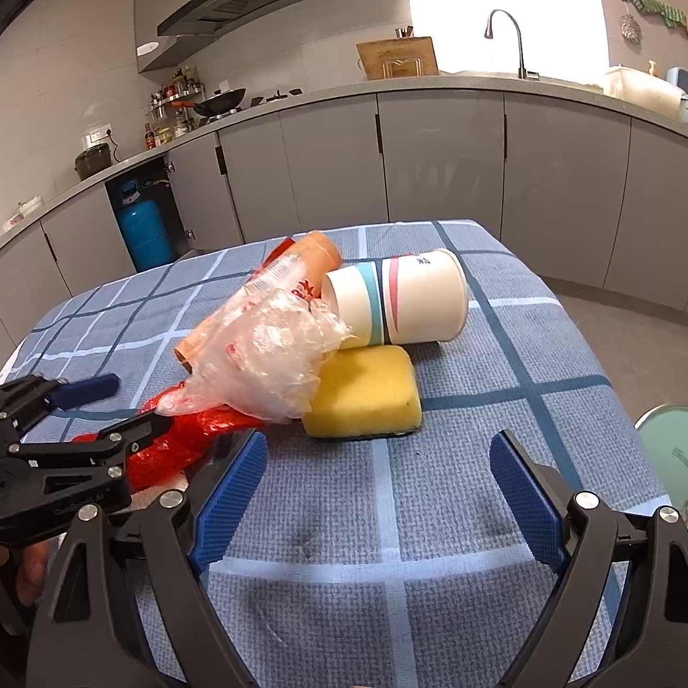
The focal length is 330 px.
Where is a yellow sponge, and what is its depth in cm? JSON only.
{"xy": [363, 395], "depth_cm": 18.4}
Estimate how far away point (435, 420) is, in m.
0.199
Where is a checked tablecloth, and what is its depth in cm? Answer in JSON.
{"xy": [429, 503], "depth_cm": 15.7}
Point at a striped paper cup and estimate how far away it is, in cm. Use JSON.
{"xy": [408, 297], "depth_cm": 19.9}
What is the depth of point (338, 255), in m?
0.263
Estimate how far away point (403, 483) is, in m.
0.168
